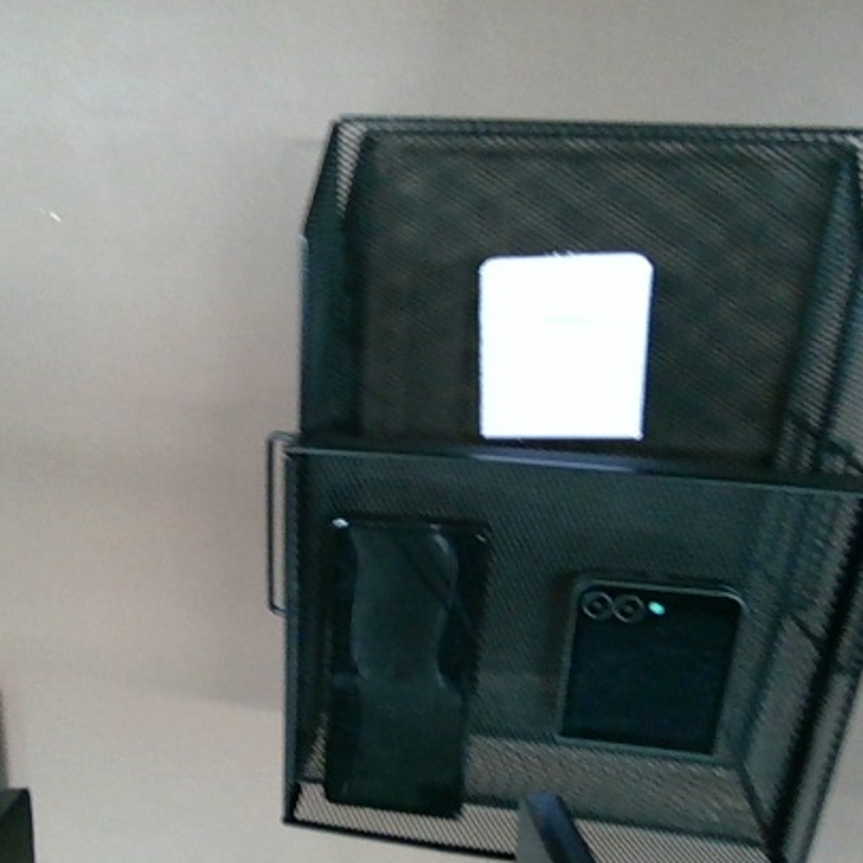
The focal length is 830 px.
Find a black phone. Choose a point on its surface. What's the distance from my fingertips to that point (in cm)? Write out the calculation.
Where the fingertips would meet: pixel (283, 814), depth ≈ 16.4 cm
Black phone: pixel (646, 644), depth ≈ 37.4 cm
Ahead = object depth - fingertip depth = 37.4 - 16.4 = 21.0 cm
Right of the fingertips ≈ 15.1 cm
Down from the fingertips ≈ -0.1 cm
Distance = √(ahead² + right² + down²) = √(21.0² + 15.1² + (-0.1)²) = 25.9 cm
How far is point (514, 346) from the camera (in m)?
0.386
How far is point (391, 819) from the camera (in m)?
0.409
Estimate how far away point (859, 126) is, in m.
0.395
